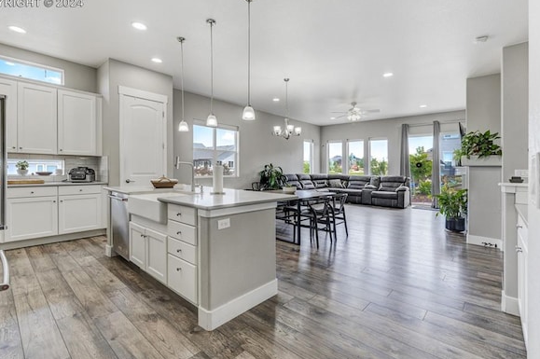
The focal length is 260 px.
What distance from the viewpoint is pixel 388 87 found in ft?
18.6

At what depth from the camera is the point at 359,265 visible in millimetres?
3303

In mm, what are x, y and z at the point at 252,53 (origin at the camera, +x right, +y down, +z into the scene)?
(-277, -1980, 4002)

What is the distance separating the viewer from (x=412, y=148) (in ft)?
29.0

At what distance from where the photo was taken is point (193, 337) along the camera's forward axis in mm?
1919

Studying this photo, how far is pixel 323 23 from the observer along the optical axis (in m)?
3.14

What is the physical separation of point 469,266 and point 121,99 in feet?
19.0

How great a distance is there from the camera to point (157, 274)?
8.32 feet

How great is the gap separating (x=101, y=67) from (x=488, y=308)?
628 cm

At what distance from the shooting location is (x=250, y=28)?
329cm

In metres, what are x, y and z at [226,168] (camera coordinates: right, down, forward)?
(-1.24, -0.32, 7.29)

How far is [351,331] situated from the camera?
1994 millimetres

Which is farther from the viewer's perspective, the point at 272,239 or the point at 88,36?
the point at 88,36

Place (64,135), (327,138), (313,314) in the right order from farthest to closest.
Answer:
(327,138) > (64,135) > (313,314)

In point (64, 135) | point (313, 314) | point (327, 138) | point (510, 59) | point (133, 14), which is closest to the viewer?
point (313, 314)

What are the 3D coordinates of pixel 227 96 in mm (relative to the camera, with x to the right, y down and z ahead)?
(-1090, -2119, 6511)

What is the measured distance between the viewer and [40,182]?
4018mm

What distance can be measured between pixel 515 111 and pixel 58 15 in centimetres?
581

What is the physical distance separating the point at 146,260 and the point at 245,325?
131cm

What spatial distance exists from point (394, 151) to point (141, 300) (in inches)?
353

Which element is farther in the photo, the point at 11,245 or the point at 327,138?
the point at 327,138

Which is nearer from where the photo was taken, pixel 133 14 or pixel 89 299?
pixel 89 299

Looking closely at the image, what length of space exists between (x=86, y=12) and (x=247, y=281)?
353 cm
